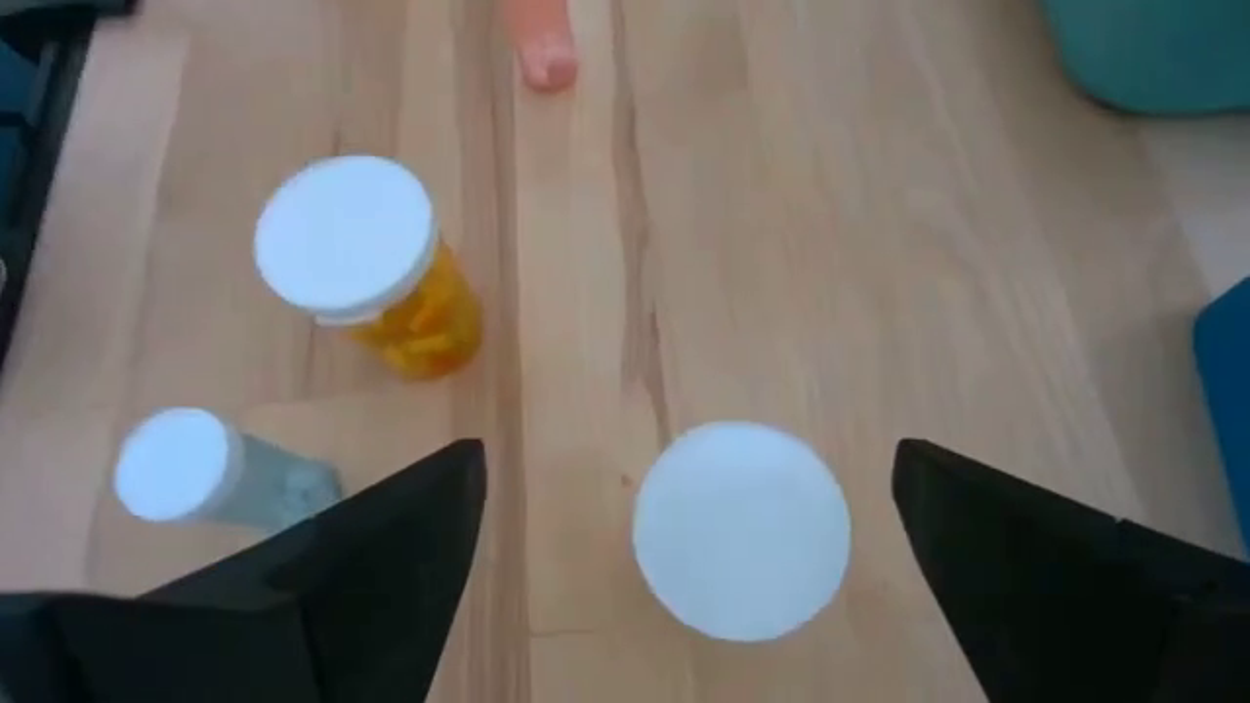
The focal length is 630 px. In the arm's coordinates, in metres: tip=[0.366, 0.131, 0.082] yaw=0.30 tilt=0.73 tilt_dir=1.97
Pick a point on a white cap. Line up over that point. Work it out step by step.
White cap: pixel (739, 508)
Where the gripper would land: (688, 483)
Offset right in the image ≈ 0.010 m
Offset up in the image ≈ -0.005 m
Image right, in the arm's axes = (cos(yaw), sin(yaw)) = (cos(0.30), sin(0.30)) = (0.955, 0.296)
Image up, in the arm's axes = (-sin(yaw), cos(yaw)) = (-0.296, 0.955)
Move = offset right × image right + offset up × image up = 0.010 × (0.955, 0.296) + (-0.005) × (-0.296, 0.955) = (0.011, -0.002) m
New position = tip + move = (0.366, 0.131) + (0.011, -0.002) = (0.377, 0.129) m
Length of the move = √(0.011² + (-0.002)²) = 0.011 m
Lined up before the move (within 0.02 m)? 0.011 < 0.02, so yes
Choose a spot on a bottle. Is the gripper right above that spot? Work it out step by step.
Bottle: pixel (198, 471)
Where the gripper would land: (688, 483)
Offset right in the image ≈ -0.111 m
Offset up in the image ≈ 0.004 m
Image right, in the arm's axes = (cos(yaw), sin(yaw)) = (cos(0.30), sin(0.30)) = (0.955, 0.296)
Image up, in the arm's axes = (-sin(yaw), cos(yaw)) = (-0.296, 0.955)
Move = offset right × image right + offset up × image up = -0.111 × (0.955, 0.296) + 0.004 × (-0.296, 0.955) = (-0.107, -0.029) m
New position = tip + move = (0.366, 0.131) + (-0.107, -0.029) = (0.259, 0.102) m
Length of the move = √((-0.107)² + (-0.029)²) = 0.111 m
Lined up (within 0.02 m)? 0.111 ≥ 0.02, so no
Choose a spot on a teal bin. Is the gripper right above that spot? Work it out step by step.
Teal bin: pixel (1157, 51)
Where the gripper would land: (688, 483)
Offset right in the image ≈ 0.156 m
Offset up in the image ≈ 0.142 m
Image right, in the arm's axes = (cos(yaw), sin(yaw)) = (cos(0.30), sin(0.30)) = (0.955, 0.296)
Image up, in the arm's axes = (-sin(yaw), cos(yaw)) = (-0.296, 0.955)
Move = offset right × image right + offset up × image up = 0.156 × (0.955, 0.296) + 0.142 × (-0.296, 0.955) = (0.107, 0.182) m
New position = tip + move = (0.366, 0.131) + (0.107, 0.182) = (0.473, 0.313) m
Length of the move = √(0.107² + 0.182²) = 0.211 m
Lined up (within 0.02 m)? 0.211 ≥ 0.02, so no
